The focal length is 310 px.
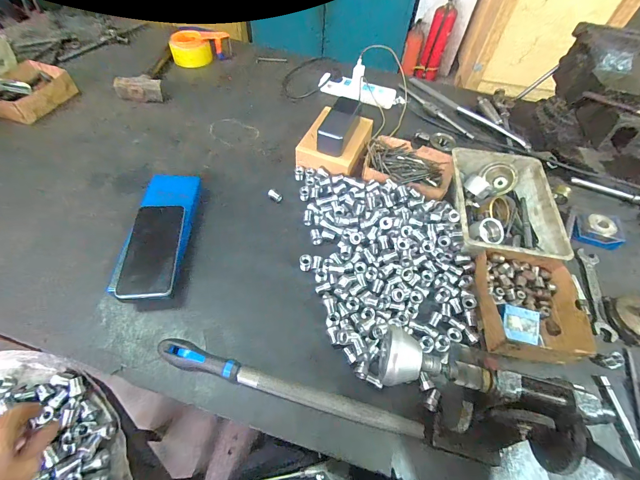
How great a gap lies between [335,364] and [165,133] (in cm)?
63.5

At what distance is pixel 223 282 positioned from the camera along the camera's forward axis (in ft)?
1.671

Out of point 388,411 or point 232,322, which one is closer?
point 388,411

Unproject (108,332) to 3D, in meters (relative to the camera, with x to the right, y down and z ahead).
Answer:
(-0.298, 0.129, 0.436)

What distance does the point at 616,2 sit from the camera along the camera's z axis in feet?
4.776

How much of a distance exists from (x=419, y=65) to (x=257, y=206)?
1.954 m

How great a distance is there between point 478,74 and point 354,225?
1771mm

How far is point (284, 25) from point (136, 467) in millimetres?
2415

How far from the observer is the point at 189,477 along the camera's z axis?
2.645 ft

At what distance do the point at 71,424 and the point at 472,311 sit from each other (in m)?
0.587

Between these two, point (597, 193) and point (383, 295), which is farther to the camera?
point (597, 193)

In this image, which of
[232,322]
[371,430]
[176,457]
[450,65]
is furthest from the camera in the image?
[450,65]

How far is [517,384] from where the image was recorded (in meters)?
0.274

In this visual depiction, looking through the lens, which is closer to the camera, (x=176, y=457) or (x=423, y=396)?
(x=423, y=396)

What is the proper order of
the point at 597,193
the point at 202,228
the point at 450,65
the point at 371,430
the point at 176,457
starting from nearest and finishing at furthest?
the point at 371,430, the point at 202,228, the point at 597,193, the point at 176,457, the point at 450,65

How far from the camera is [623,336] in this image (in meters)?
0.486

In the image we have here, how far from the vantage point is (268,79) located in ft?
2.888

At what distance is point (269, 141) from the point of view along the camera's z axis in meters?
0.722

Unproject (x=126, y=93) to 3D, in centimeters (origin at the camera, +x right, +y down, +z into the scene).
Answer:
(-47.2, -35.6, 75.5)

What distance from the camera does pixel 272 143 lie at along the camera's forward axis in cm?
71.6

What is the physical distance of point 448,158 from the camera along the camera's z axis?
649mm

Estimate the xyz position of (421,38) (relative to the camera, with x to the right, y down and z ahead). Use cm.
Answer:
(64.1, -128.1, 196.6)

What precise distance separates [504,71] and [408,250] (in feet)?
5.893
